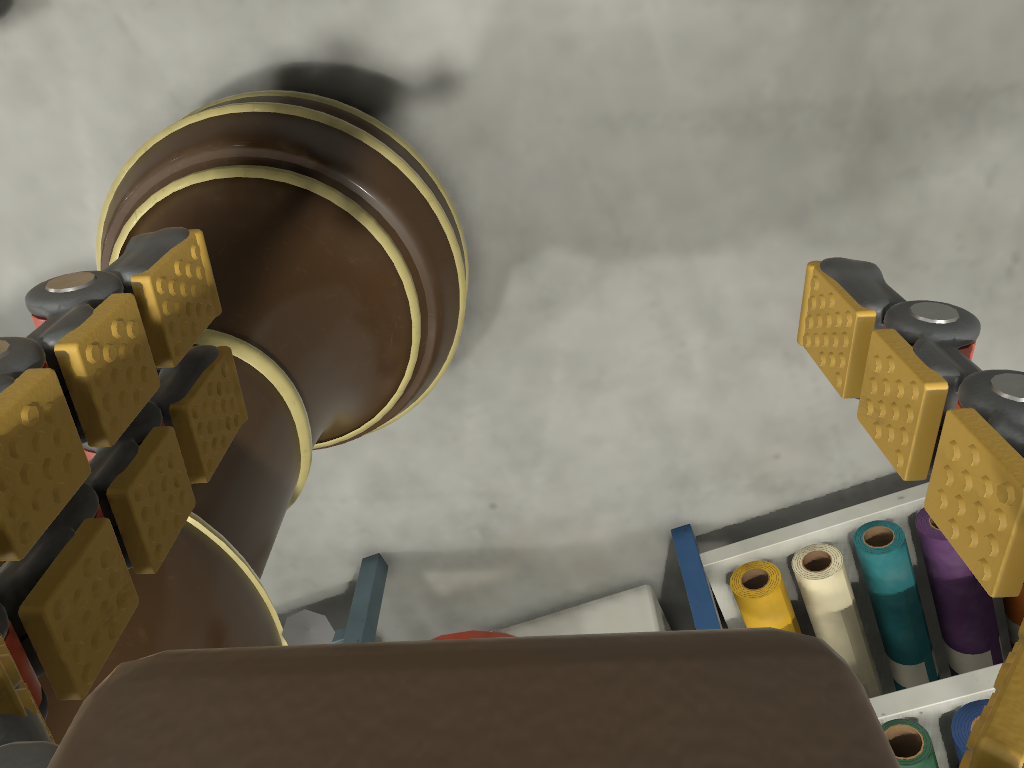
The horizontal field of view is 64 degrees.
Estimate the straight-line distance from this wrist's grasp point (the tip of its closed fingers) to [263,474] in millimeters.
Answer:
654

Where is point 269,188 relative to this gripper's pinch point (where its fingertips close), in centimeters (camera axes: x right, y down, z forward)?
(-30.8, -23.6, 87.5)

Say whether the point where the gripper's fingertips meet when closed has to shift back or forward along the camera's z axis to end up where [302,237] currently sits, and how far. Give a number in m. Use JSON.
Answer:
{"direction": "forward", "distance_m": 0.860}

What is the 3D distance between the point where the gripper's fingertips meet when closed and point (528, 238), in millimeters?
1168

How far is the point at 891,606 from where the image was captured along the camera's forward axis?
4.736ft

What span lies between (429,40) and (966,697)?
1172mm

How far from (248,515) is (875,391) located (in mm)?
665

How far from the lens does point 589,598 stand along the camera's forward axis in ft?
5.584

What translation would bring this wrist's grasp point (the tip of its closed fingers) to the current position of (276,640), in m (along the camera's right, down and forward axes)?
(-0.169, 0.197, 0.424)

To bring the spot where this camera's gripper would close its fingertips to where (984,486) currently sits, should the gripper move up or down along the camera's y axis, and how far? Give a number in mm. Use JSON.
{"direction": "down", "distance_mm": 25}

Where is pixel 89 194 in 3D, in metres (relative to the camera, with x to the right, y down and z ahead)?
(-0.657, -0.295, 1.280)

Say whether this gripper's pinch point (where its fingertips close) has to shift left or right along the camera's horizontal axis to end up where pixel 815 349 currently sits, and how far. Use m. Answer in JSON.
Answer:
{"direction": "right", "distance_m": 0.061}

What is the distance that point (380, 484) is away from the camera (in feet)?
5.108

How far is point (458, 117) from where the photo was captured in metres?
1.222

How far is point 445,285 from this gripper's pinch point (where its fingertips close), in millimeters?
1027

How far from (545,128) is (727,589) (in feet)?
2.924

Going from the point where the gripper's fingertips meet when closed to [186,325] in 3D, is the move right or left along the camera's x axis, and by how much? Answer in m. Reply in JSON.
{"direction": "left", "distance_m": 0.061}

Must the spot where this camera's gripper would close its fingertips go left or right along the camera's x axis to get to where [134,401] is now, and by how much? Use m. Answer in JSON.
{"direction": "left", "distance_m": 0.062}

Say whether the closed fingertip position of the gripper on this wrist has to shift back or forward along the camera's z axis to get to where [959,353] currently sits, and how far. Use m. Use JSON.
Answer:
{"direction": "back", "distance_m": 0.036}

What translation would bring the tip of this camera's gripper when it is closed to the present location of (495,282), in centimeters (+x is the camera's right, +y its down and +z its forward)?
(-2.7, -15.5, 118.4)
